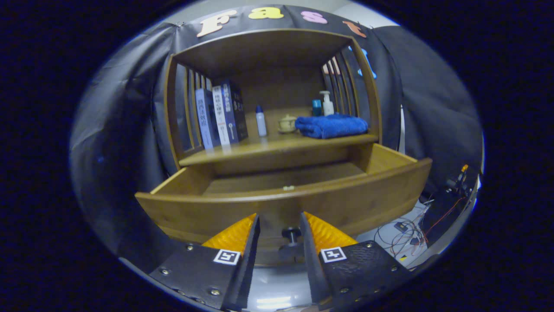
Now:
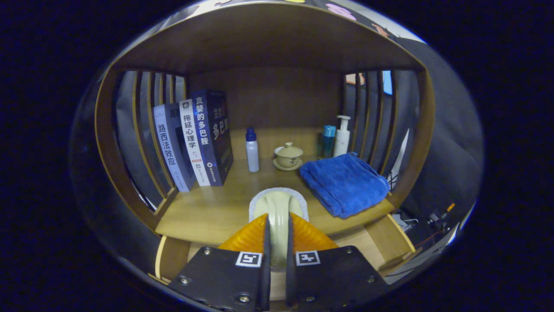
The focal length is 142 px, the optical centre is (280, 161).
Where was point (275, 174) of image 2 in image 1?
[279, 136]
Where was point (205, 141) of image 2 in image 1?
[228, 109]
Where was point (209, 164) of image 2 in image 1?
[230, 124]
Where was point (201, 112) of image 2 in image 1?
[226, 92]
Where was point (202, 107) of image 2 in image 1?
[227, 89]
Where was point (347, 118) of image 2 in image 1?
[327, 93]
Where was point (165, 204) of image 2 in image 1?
[193, 150]
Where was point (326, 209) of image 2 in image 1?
[313, 138]
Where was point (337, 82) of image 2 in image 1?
[318, 74]
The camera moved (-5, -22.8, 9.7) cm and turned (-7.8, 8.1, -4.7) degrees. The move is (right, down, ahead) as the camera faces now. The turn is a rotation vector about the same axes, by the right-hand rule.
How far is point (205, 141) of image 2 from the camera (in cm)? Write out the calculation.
Same point in image 1: (228, 109)
Lens distortion: too large to triangulate
Depth ≈ 27.8 cm
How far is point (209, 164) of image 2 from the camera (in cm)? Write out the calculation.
Same point in image 1: (230, 124)
Lens distortion: too large to triangulate
Depth ≈ 30.6 cm
